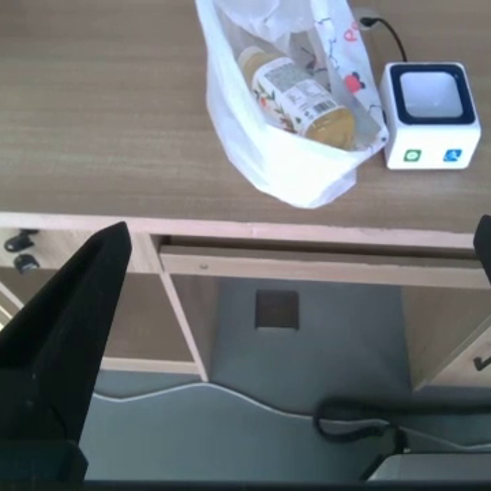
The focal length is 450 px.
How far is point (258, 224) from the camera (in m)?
0.47
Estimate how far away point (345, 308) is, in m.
1.22
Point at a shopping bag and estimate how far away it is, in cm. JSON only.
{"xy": [287, 137], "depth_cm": 39.5}
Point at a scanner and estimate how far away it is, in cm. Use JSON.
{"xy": [433, 116], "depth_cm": 48.5}
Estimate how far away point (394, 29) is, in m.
0.67
